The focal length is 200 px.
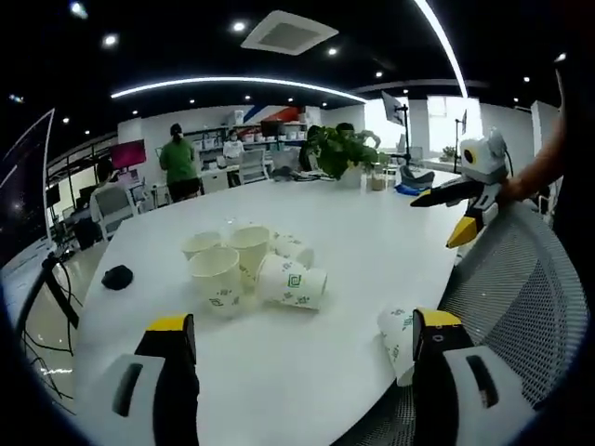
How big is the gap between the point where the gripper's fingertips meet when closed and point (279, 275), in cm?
12.1

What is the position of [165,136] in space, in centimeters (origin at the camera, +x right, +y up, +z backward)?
(-347.9, 219.6, -374.9)

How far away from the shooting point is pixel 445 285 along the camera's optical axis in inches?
9.88

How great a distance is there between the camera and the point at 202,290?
0.712 ft

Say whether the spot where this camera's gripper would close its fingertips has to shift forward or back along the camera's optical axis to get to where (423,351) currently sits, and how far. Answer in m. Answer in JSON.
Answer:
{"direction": "back", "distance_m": 0.065}

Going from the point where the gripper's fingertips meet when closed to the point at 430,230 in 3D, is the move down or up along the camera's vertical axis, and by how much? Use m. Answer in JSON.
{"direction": "up", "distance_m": 0.029}

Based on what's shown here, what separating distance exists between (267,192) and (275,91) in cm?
525.6

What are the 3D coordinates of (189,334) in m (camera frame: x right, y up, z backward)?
(-0.059, -0.059, -0.079)

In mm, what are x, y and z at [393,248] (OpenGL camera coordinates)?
(194, -55, -384)

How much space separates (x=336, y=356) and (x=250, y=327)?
0.116 m

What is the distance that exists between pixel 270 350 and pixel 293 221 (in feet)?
1.340

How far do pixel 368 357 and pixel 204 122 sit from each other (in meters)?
5.764

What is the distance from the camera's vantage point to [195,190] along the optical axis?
233.1 centimetres

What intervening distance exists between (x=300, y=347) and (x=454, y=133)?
18.511 ft

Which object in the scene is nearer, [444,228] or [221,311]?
[221,311]

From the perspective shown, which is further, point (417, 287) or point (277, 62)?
point (277, 62)

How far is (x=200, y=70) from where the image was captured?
8.414ft

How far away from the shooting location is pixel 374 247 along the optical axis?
0.396 m

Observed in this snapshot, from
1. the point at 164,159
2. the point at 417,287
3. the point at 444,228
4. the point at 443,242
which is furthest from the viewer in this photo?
the point at 164,159

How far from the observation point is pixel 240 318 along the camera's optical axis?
24.2 centimetres

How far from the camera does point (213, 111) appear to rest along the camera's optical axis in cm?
443.0

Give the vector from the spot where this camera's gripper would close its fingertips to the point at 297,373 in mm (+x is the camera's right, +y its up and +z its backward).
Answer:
(-3, -109, -40)

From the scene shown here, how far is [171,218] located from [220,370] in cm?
75.3

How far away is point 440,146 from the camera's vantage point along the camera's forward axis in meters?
3.910

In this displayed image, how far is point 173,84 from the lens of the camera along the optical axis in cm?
253.5

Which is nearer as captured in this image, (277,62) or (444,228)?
(444,228)

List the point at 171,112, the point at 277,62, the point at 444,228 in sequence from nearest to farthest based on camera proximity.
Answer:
the point at 444,228 < the point at 277,62 < the point at 171,112
